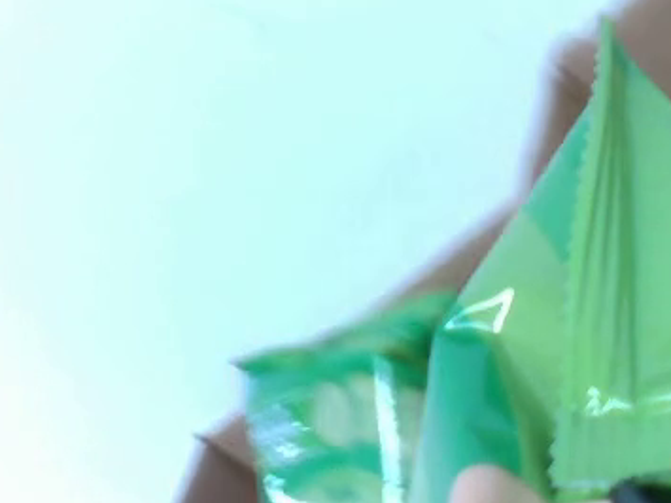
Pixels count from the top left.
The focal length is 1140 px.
**Question:** Tell me the distance from the camera to pixel [250, 460].
**Answer:** 66.5 cm.

**Question:** Say the depth of pixel [303, 311].
**Answer:** 57.3 cm.

**Question:** Does the gap between the lens and pixel [121, 218] exceed 31 cm? (Y/N)
**Answer:** Y.

**Question:** Tell me the distance from the viewpoint to pixel [414, 121].
**Answer:** 47.7 cm.

**Question:** Please report the distance between the lens and pixel [248, 101].
**Answer:** 49.3 cm.

**Question:** Compute the depth of pixel [50, 10] in camera coordinates.
**Answer:** 49.2 cm.

**Question:** How much distance separates the camera from pixel [172, 184]?
**Answer:** 53.9 cm.

